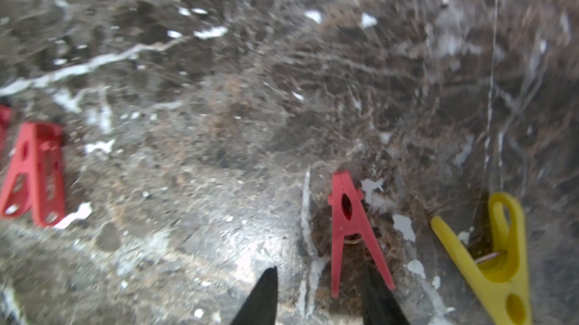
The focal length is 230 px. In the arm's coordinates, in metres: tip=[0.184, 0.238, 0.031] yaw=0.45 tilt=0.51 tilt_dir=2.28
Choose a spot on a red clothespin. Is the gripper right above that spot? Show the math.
Red clothespin: pixel (344, 217)
Going straight down, the gripper lands at: (325, 251)
Offset right in the picture ≈ 0.010 m
Offset up in the picture ≈ 0.019 m
Picture right, in the arm's axes = (cos(yaw), sin(yaw)) = (cos(0.45), sin(0.45)) = (0.900, 0.435)
Picture up, in the arm's axes = (-sin(yaw), cos(yaw)) = (-0.435, 0.900)
Move = offset right · picture right + offset up · picture up = 0.010 · (0.900, 0.435) + 0.019 · (-0.435, 0.900) = (0.001, 0.021) m
New position = tip + move = (0.184, 0.238) + (0.001, 0.021) = (0.185, 0.259) m
Length of the move = √(0.001² + 0.021²) = 0.021 m
Lined up (within 0.02 m)? 0.021 ≥ 0.02, so no
